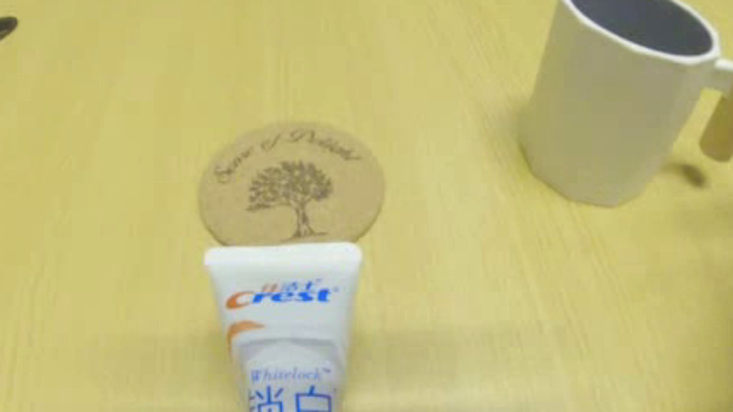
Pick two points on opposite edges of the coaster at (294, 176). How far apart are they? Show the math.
Real size ≈ 9.1 cm
Opposite edges: (201, 185), (382, 179)
Size in the image = √((382 - 201)² + (185 - 179)²) = 181 px
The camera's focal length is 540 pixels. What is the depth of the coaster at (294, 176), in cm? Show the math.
Depth = focal length × real size / size in the image = 540 × 9.1 / 181 = 27.1 cm
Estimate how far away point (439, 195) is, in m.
0.263
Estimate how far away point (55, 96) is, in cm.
35.1
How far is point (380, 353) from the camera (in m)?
0.208
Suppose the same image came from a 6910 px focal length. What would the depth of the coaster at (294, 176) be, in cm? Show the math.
Depth = focal length × real size / size in the image = 6910 × 9.1 / 181 = 347.4 cm
